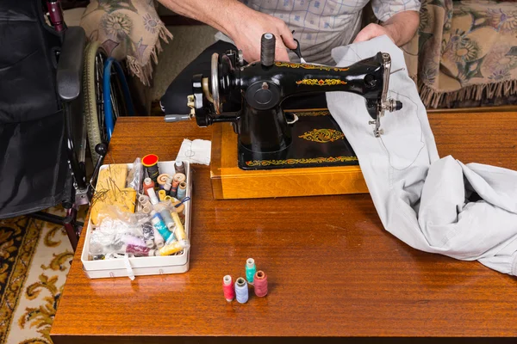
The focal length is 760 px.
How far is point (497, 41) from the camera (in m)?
2.263
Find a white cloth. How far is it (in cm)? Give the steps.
Location: (195, 151)
Edge pixels: (177, 152), (211, 151)
Apparent size = sqrt((211 - 177)^2 + (152 - 151)^2) = 34 px
True size ≈ 7.1 cm
Depth = focal length * true size / apparent size = 760 * 7.1 / 34 = 158.7 cm
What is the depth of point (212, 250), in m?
1.410
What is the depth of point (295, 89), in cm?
142.7
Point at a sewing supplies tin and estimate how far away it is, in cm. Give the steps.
Location: (146, 261)
Edge pixels: (90, 278), (191, 192)
Apparent size = sqrt((191 - 90)^2 + (278 - 192)^2) = 133 px
True size ≈ 23.5 cm
Depth = focal length * true size / apparent size = 760 * 23.5 / 133 = 134.3 cm
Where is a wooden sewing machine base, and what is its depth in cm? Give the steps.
Location: (274, 178)
Edge pixels: (210, 164), (367, 190)
Apparent size = sqrt((367 - 210)^2 + (190 - 164)^2) = 159 px
True size ≈ 31.2 cm
Depth = focal length * true size / apparent size = 760 * 31.2 / 159 = 149.1 cm
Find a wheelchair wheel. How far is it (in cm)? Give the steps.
Location: (94, 96)
Edge pixels: (93, 41), (95, 163)
Apparent size = sqrt((95 - 93)^2 + (163 - 41)^2) = 122 px
True size ≈ 30.9 cm
Depth = focal length * true size / apparent size = 760 * 30.9 / 122 = 192.5 cm
